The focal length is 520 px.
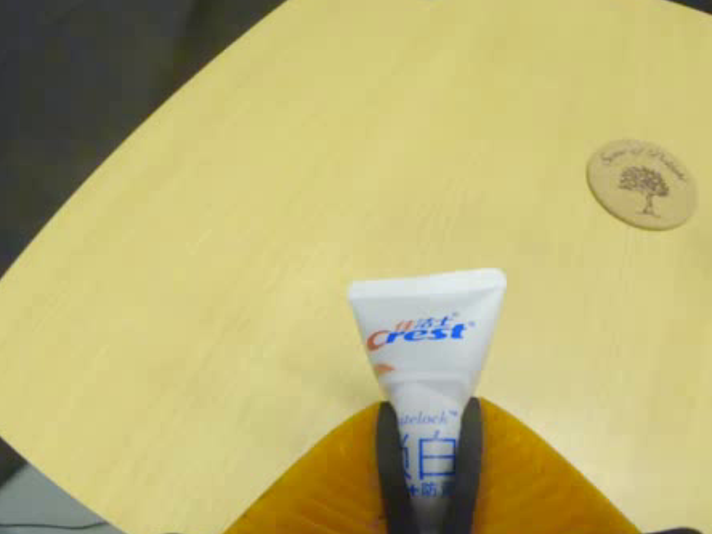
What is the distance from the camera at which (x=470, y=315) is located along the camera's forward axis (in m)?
0.148

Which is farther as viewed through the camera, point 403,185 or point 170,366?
point 403,185

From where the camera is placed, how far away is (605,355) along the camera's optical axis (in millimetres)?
328

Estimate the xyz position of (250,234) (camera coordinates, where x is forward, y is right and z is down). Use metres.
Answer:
(0.405, -0.085, -0.027)

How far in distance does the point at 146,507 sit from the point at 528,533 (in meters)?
0.303

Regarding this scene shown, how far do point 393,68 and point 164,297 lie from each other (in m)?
0.348

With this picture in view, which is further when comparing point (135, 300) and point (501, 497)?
point (135, 300)

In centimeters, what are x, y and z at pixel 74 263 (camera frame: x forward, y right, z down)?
(39.9, -24.5, 0.7)

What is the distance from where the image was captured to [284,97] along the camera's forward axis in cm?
48.9

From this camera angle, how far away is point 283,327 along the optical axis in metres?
0.361

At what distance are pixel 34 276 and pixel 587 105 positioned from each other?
567 millimetres

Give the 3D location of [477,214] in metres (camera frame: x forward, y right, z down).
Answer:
(0.400, 0.097, -0.047)

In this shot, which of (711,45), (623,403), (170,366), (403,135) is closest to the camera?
(623,403)

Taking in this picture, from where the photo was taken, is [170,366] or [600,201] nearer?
[170,366]

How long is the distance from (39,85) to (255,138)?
0.540 meters

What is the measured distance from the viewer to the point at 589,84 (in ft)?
1.562

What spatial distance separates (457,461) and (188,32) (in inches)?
41.00

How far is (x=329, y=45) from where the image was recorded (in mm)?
533

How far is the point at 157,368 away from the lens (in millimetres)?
349

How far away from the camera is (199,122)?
477 mm

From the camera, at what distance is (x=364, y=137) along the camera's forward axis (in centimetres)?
45.2

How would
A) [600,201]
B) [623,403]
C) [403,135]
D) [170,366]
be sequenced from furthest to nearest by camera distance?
[403,135] → [600,201] → [170,366] → [623,403]

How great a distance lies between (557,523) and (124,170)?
474mm
